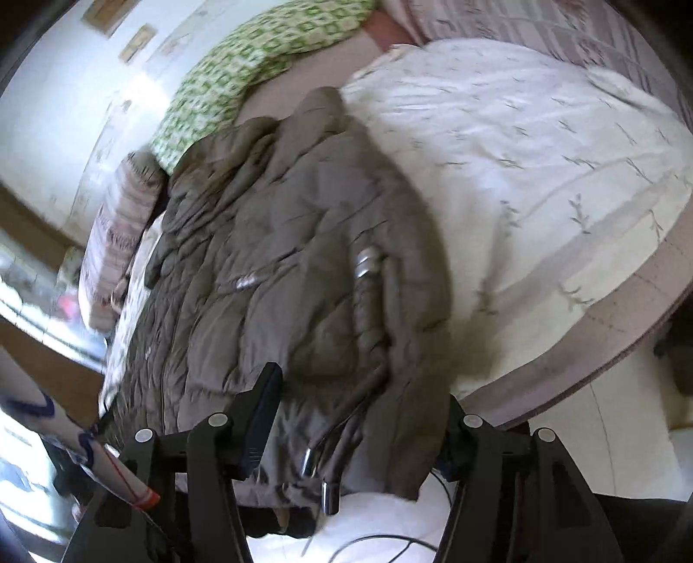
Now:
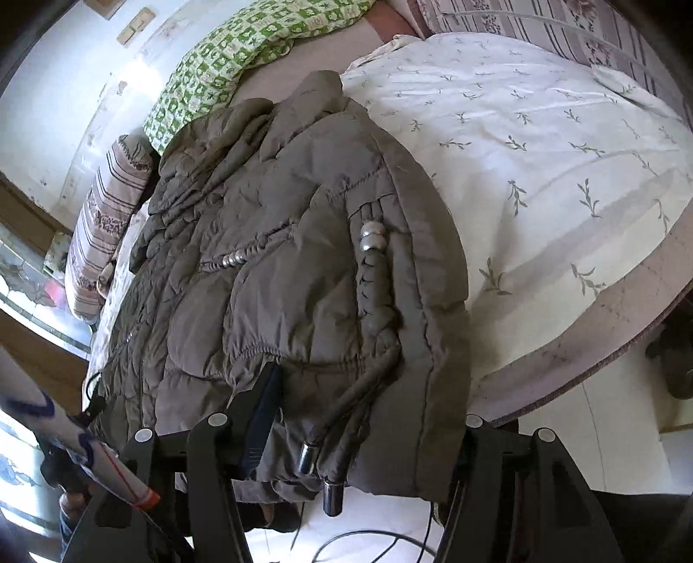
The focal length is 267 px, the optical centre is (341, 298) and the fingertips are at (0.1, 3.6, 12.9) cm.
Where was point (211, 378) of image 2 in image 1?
[229, 393]
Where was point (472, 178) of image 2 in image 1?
[469, 198]
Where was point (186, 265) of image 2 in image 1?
[202, 285]
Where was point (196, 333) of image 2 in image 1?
[214, 352]
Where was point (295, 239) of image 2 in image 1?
[302, 264]
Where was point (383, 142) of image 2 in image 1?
[381, 168]
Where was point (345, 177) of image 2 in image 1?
[347, 204]
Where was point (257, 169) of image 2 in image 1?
[264, 191]
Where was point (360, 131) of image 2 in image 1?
[360, 156]
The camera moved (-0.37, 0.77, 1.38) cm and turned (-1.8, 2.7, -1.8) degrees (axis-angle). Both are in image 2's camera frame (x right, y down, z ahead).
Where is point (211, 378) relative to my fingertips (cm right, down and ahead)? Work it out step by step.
Match in image 1: (229, 393)
Lens distortion: too large to triangulate
Depth: about 13.5 cm
Right of the camera: about -7.5 cm
Down from the camera: about 4.6 cm
From the fingertips = (right, down, depth) - fingertips = (-7.5, 4.6, 13.5) - (0.1, 3.6, 12.9) = (-7.6, 1.0, 0.6) cm
Is that point where the fingertips would close? no
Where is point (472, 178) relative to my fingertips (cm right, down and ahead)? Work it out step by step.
Match in image 1: (469, 198)
Lens distortion: too large to triangulate
Depth: about 13.7 cm
Right of the camera: about 8.0 cm
Down from the camera: about -7.3 cm
From the fingertips = (right, down, depth) - fingertips = (8.0, -7.3, 13.7) - (0.1, 3.6, 12.9) = (7.9, -10.9, 0.8) cm
Is that point where the fingertips would close? no
